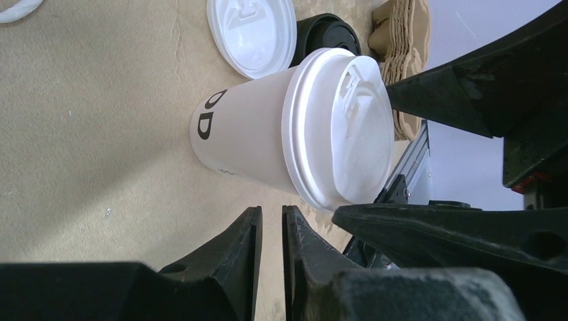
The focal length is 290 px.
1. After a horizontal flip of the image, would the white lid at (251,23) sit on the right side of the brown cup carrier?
Yes.
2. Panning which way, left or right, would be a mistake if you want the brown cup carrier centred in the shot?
Left.
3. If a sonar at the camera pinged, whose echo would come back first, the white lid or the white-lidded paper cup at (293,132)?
The white-lidded paper cup.
